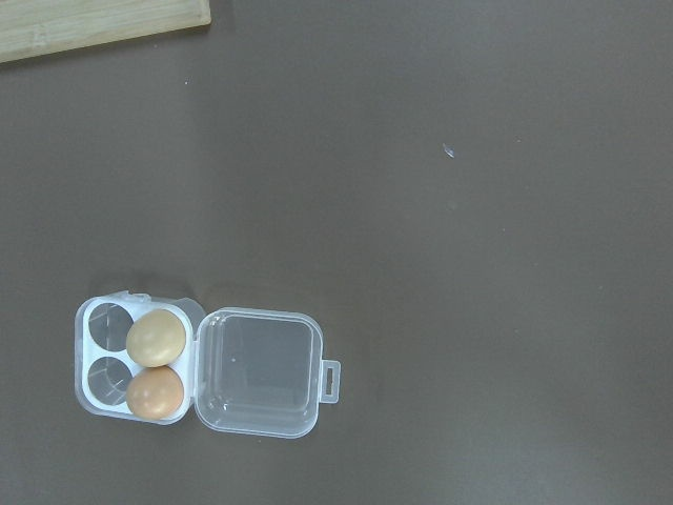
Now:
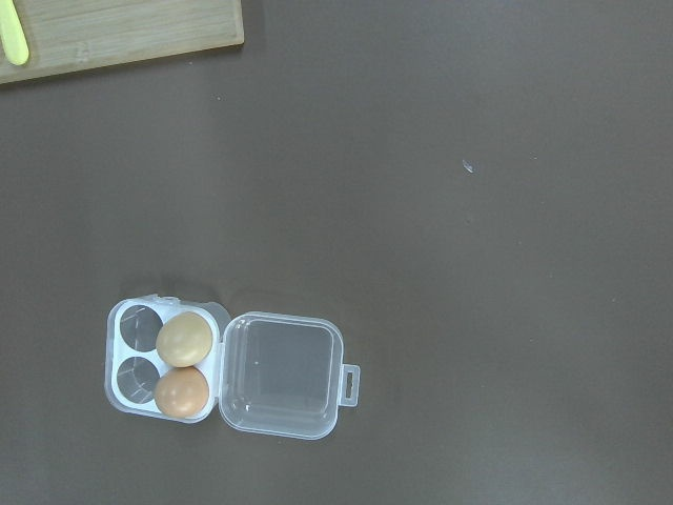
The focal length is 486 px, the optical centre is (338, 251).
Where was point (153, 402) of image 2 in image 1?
[125, 404]
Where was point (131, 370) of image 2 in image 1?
[104, 371]
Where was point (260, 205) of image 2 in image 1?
[233, 196]
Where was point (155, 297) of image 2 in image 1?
[124, 294]
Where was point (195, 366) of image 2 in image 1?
[168, 366]
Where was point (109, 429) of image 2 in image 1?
[84, 432]
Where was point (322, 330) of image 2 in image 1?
[301, 325]
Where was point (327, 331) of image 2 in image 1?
[306, 326]
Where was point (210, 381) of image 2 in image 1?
[185, 380]
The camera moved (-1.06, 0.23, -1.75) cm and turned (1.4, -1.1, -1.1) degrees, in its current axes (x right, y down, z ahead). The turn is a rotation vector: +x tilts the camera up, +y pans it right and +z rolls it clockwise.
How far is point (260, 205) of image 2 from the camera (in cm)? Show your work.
Same point in image 1: (233, 196)
Lens distortion: small
Without the rotation = (233, 196) rotated by (-1.4, 1.1, 1.1) degrees = (244, 206)
Disparity in x = 244 − 260 = -16 px
Pixels from centre = 244 − 338 = -94 px
Depth = (focal length × move right − pixels from centre × move ahead) / disparity = (486 × (-1.06) − (-94) × (-1.75)) / (-16) = (-515.16 − 164.5) / (-16) = -679.66 / (-16) = 42.5 cm
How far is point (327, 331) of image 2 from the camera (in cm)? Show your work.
Same point in image 1: (306, 326)
Lens distortion: small
Without the rotation = (306, 326) rotated by (-1.4, 1.1, 1.1) degrees = (314, 338)
Disparity in x = 314 − 327 = -13 px
Pixels from centre = 314 − 338 = -24 px
Depth = (focal length × move right − pixels from centre × move ahead) / disparity = (486 × (-1.06) − (-24) × (-1.75)) / (-13) = (-515.16 − 42) / (-13) = -557.16 / (-13) = 42.9 cm
